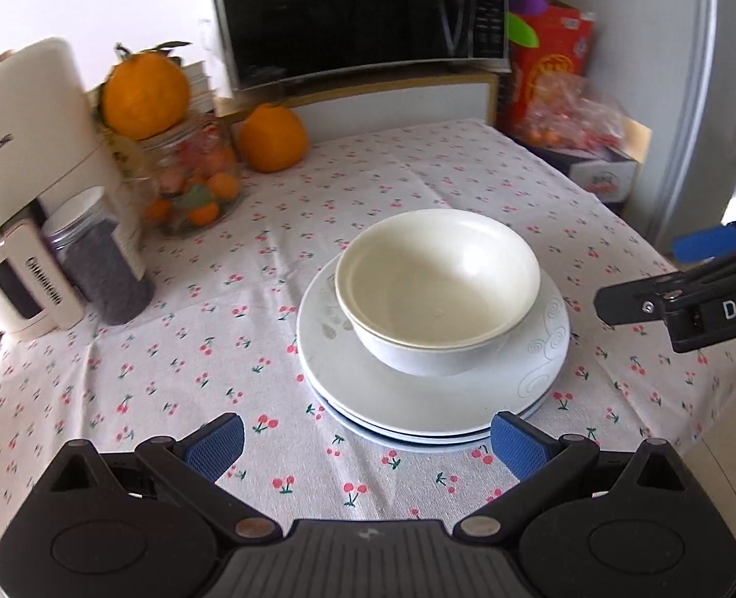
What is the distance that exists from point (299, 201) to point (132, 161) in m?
0.194

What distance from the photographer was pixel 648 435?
0.643ft

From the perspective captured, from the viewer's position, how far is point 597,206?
392 mm

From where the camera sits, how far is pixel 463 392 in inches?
8.11

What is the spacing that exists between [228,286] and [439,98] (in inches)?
18.86

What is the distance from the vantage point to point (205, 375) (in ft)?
0.853

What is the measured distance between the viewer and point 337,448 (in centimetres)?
21.5

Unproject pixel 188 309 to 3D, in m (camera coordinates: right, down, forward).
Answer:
(-0.156, 0.008, 0.309)

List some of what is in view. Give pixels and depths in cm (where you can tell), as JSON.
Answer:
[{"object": "cream appliance", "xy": [16, 183]}, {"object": "cream bowl", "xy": [437, 291]}, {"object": "dark jar", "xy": [103, 265], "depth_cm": 26.3}, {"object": "loose orange", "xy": [273, 137], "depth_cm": 43.3}]

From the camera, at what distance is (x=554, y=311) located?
222 mm

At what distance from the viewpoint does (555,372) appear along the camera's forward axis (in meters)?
0.202

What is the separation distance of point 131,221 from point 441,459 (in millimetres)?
352

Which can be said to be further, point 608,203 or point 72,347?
point 608,203

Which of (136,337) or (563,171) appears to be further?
(563,171)

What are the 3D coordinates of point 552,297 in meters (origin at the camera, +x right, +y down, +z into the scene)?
(0.118, -0.002, 0.226)

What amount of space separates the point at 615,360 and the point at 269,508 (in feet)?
0.855

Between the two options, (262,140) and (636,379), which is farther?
(262,140)

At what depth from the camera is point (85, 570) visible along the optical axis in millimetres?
33
